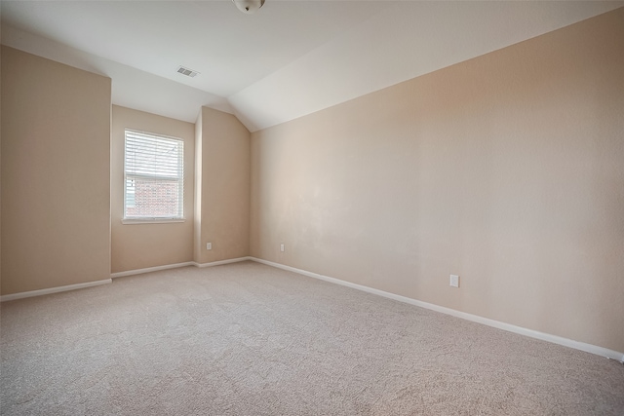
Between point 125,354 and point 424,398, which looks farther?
point 125,354

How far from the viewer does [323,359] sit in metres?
1.88

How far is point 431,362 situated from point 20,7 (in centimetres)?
463

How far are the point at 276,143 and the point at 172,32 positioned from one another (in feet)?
7.35

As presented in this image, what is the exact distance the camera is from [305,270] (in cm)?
423

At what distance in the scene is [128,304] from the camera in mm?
2887

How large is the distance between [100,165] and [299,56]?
2956 mm

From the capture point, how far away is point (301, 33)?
2793mm

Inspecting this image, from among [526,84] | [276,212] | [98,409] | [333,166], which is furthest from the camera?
[276,212]

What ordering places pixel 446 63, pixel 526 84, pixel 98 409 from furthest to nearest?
pixel 446 63 > pixel 526 84 > pixel 98 409

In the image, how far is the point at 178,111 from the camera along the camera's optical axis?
446 cm

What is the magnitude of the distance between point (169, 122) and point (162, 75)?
95 cm

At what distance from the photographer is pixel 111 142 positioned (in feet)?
12.9

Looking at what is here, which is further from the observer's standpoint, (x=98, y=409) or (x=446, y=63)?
(x=446, y=63)

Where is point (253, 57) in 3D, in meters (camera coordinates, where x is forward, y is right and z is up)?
(3.29, -0.72, 1.88)

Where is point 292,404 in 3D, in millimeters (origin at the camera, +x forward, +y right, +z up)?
(1437, -109, -1074)

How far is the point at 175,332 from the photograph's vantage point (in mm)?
2260

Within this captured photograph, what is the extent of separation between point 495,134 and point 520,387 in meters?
1.99

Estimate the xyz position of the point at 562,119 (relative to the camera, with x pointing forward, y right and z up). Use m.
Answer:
(2.12, 2.01, 0.71)

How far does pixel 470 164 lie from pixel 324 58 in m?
2.04

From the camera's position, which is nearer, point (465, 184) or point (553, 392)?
point (553, 392)

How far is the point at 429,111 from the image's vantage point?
9.35 feet

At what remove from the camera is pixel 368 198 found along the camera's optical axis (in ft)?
11.2
